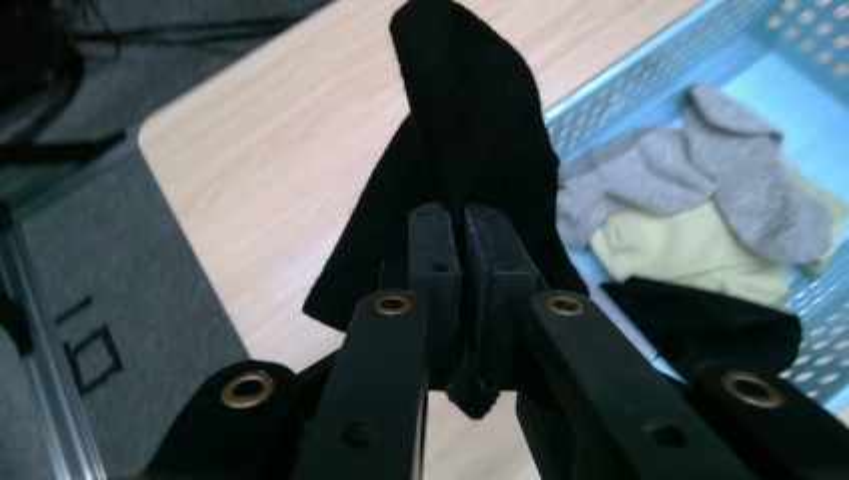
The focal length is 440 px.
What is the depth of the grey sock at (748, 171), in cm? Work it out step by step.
Real span ≈ 14.5 cm
Edges: (698, 87), (802, 260)
Apparent span = √((802 - 698)² + (260 - 87)²) = 202 px
Depth = focal length × real span / apparent span = 440 × 14.5 / 202 = 31.6 cm
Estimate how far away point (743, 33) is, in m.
0.363
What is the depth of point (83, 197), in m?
1.127
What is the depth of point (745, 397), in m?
0.058
